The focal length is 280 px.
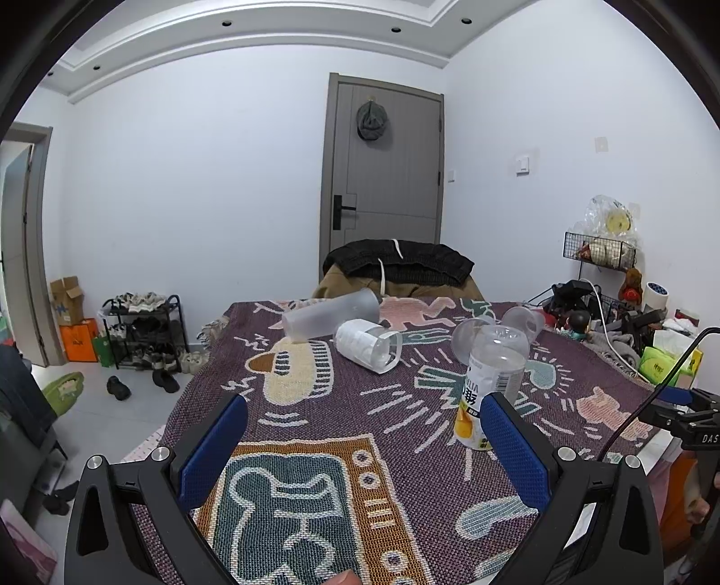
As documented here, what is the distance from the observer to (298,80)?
4.478 feet

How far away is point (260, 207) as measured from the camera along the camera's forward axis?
5.331 ft

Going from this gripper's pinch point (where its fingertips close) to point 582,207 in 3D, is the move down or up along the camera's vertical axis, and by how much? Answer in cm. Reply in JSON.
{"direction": "up", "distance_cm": 45.5}

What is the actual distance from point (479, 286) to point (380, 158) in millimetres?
1084

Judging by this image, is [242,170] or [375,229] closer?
[242,170]

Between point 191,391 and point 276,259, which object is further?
point 276,259

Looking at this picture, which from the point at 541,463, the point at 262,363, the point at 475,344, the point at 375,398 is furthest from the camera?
the point at 262,363

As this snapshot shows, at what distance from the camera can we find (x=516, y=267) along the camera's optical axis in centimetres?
124.6

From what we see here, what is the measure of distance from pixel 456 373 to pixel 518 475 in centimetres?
37.4

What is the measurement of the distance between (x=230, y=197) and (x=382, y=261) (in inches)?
50.00

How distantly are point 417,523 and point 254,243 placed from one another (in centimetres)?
180.3

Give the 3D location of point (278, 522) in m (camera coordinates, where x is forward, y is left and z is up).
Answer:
(0.172, 0.069, -0.172)

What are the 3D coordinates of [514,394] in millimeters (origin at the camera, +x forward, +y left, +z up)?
(243, -155, -83)

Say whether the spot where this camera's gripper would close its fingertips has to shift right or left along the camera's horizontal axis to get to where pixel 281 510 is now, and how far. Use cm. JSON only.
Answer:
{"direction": "left", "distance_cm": 6.8}

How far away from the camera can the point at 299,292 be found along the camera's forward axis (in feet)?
6.17

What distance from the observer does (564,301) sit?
0.66 meters

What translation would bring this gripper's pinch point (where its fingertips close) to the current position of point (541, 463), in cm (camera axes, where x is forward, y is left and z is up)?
(-6.9, -5.4, -1.0)

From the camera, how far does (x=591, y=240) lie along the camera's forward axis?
0.68 meters

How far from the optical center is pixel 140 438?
977 mm

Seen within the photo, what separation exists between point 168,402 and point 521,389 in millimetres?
1729

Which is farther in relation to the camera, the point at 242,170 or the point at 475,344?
the point at 242,170

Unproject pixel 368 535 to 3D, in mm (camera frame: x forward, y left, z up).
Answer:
(170, -5, -178)

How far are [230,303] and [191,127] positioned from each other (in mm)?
1303

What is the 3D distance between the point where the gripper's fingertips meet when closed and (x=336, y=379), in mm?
282

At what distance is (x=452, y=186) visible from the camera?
1733 mm

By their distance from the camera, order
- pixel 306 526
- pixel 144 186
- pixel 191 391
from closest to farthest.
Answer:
pixel 306 526
pixel 191 391
pixel 144 186

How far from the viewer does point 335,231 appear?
5.896 feet
